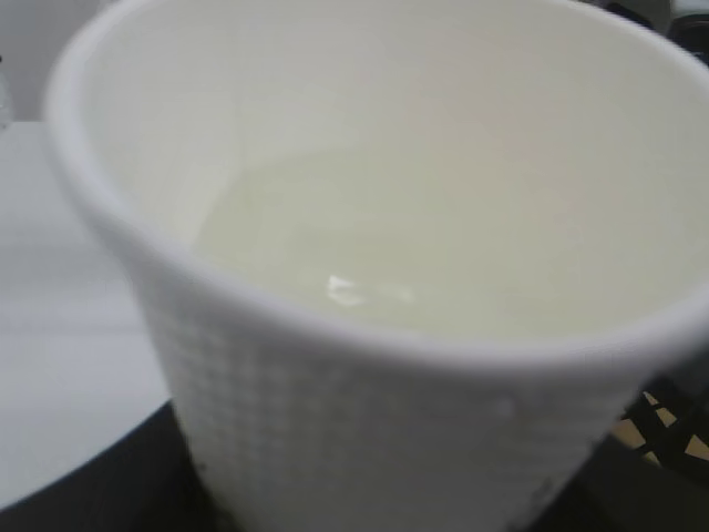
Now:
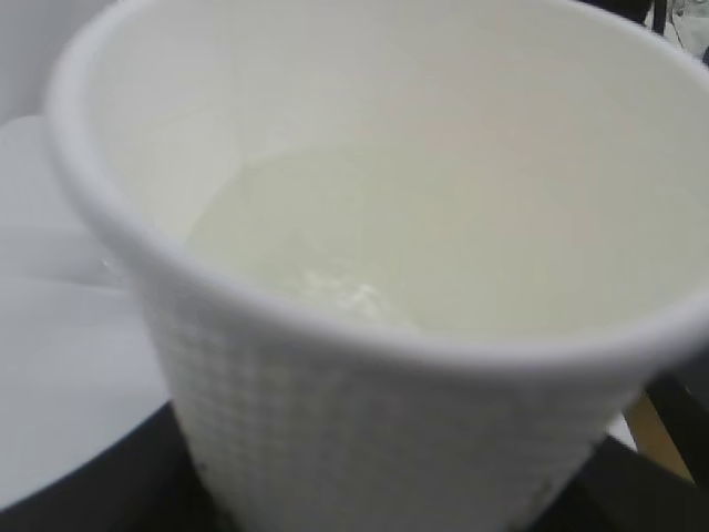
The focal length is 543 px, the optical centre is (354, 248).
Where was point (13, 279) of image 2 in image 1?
out of view
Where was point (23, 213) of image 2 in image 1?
out of view
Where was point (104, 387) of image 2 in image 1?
[23, 401]
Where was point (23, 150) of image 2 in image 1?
out of view
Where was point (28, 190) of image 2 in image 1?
out of view
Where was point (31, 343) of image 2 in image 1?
out of view
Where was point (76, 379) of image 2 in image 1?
out of view
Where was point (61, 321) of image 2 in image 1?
out of view
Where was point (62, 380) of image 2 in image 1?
out of view
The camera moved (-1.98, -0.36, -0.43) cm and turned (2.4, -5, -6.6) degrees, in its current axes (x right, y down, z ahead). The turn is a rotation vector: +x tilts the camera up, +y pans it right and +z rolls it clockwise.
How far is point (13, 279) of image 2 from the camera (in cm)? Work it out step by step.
Match in image 1: out of view, so can't triangulate
Depth by eye ≈ 39.1 cm
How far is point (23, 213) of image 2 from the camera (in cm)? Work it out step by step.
Match in image 1: out of view, so can't triangulate
Depth by eye ≈ 46.0 cm
